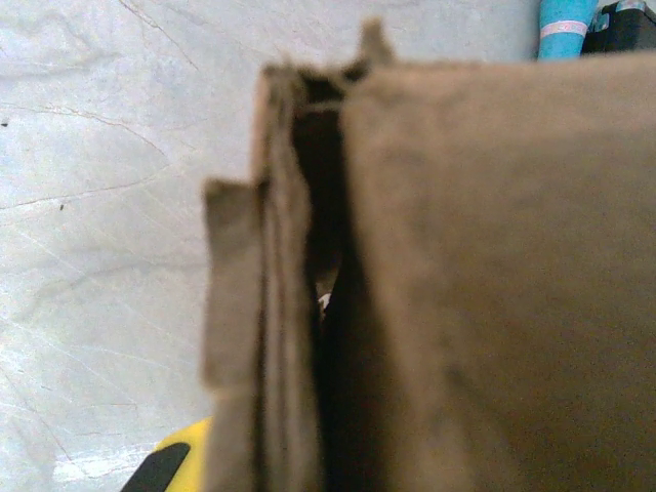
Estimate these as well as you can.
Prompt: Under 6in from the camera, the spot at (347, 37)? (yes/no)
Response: no

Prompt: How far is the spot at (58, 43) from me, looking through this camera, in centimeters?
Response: about 20.1cm

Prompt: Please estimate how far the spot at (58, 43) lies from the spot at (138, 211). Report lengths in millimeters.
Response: about 92mm

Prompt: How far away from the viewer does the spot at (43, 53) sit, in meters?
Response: about 0.199m

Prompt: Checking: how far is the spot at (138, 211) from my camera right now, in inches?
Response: about 9.0in

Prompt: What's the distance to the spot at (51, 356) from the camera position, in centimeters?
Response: about 21.4cm

